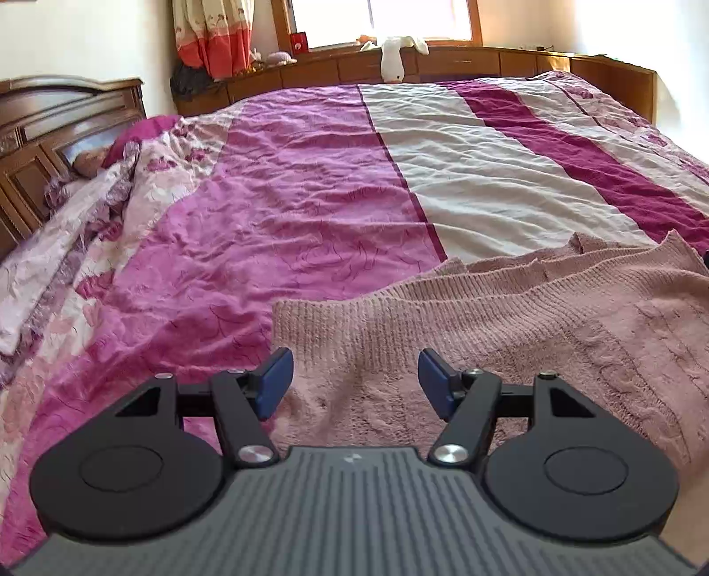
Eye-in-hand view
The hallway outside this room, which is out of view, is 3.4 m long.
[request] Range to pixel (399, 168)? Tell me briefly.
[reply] It's 54.4 centimeters away.
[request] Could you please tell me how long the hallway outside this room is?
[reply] 3.4 m
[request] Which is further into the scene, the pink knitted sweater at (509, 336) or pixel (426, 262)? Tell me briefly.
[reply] Pixel (426, 262) is further away.
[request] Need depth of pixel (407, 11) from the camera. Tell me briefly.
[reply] Looks like 195.3 centimeters.
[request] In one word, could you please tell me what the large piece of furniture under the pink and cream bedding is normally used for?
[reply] Sleeping
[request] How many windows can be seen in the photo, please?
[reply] One window
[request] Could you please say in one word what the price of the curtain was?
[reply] Unknown
